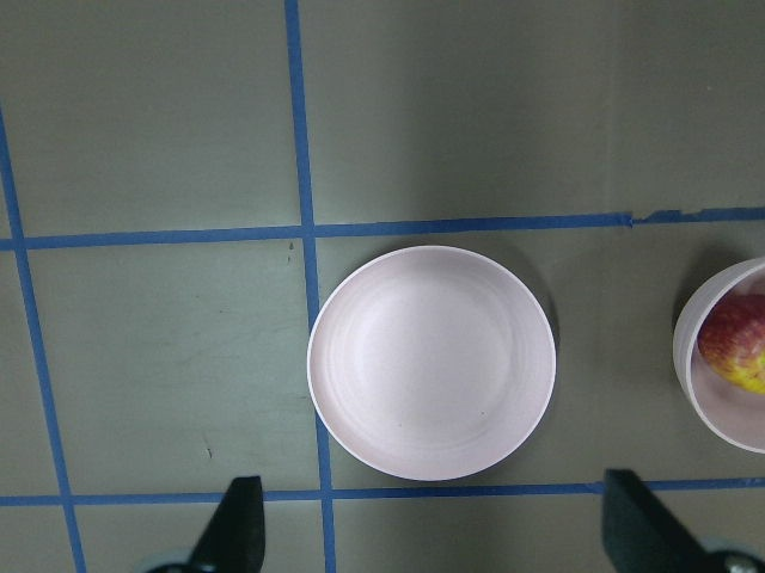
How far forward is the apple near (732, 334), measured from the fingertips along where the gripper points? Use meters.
0.248 metres.
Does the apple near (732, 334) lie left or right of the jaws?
Right.
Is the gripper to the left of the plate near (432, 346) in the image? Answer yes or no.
Yes.
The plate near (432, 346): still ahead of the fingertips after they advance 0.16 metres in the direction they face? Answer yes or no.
Yes.
